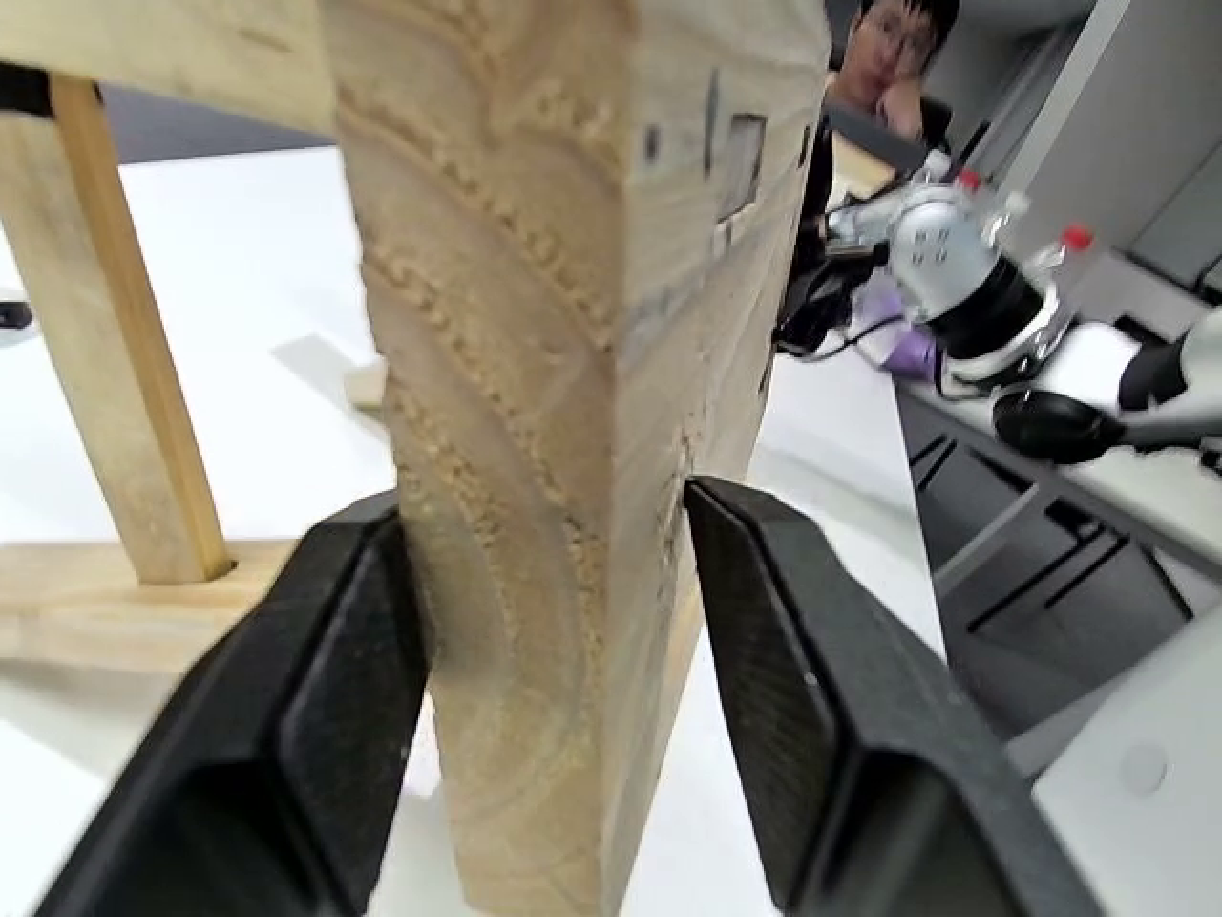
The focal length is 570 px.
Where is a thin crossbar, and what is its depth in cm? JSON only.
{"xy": [123, 342], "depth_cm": 15.1}
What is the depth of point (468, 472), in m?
0.070
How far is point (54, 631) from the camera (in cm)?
20.0
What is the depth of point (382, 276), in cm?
6.2
